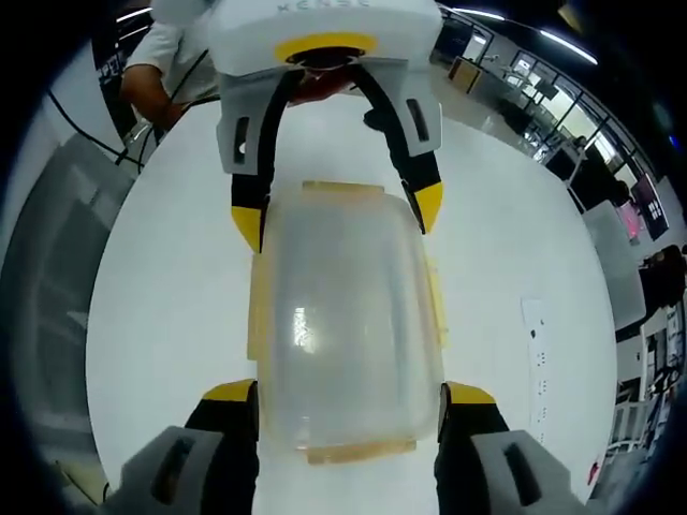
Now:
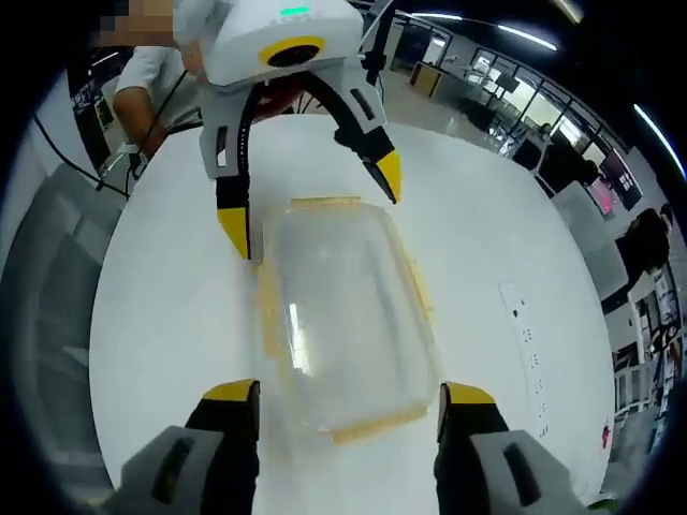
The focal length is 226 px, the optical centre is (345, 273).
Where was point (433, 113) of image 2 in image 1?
[470, 109]
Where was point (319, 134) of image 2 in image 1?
[348, 118]
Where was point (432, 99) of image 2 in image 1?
[469, 95]
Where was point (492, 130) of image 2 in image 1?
[527, 135]
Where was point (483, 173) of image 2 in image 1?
[517, 177]
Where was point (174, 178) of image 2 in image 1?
[192, 153]
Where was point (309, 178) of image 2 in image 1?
[333, 163]
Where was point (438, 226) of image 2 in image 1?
[466, 229]
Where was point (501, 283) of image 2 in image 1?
[524, 300]
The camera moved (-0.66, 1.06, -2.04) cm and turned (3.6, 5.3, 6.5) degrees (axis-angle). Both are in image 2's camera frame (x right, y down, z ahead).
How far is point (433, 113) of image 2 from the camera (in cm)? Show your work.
In image 1: (470, 109)
Lens distortion: too large to triangulate
Depth: about 263.2 cm
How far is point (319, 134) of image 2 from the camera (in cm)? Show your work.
In image 1: (348, 118)
Lens distortion: too large to triangulate
Depth: about 37.7 cm
